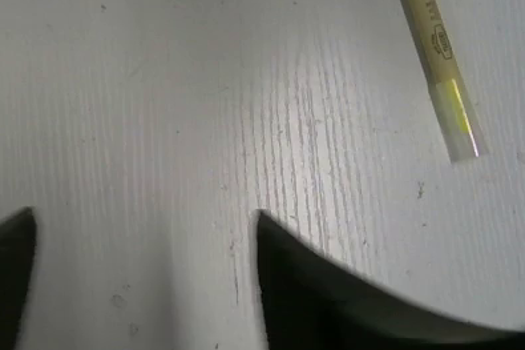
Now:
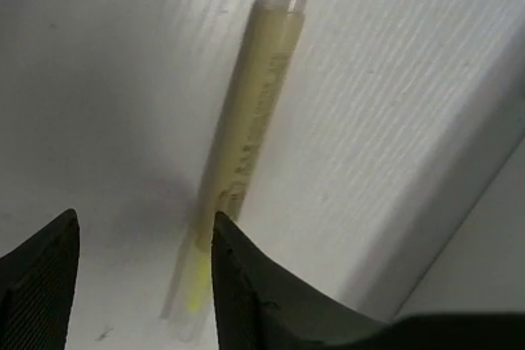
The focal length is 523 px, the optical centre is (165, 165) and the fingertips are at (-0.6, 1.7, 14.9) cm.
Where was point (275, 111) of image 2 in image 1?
out of view
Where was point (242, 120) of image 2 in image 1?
out of view
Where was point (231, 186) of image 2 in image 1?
[435, 29]
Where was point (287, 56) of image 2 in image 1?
out of view
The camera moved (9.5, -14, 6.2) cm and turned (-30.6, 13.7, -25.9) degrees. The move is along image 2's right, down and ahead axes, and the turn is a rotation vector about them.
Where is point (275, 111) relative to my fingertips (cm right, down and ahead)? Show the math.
Match in image 1: out of view, so can't triangulate
Estimated depth ≈ 15.4 cm
Right of the camera = (x - centre x) * depth / focal length = (275 - 165) * 15.4 / 523 = 3.2 cm
Down from the camera = (y - centre y) * depth / focal length = (111 - 165) * 15.4 / 523 = -1.6 cm
Offset = (right, down, depth) - fingertips = (3.2, -1.6, 15.4) - (-0.6, 1.7, 14.9) = (3.8, -3.3, 0.5) cm
Between the fingers? no
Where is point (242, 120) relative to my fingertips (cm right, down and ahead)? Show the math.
Match in image 1: out of view, so can't triangulate
Estimated depth ≈ 14.7 cm
Right of the camera = (x - centre x) * depth / focal length = (242 - 165) * 14.7 / 523 = 2.2 cm
Down from the camera = (y - centre y) * depth / focal length = (120 - 165) * 14.7 / 523 = -1.3 cm
Offset = (right, down, depth) - fingertips = (2.2, -1.3, 14.7) - (-0.6, 1.7, 14.9) = (2.8, -3.0, -0.2) cm
Between the fingers? no
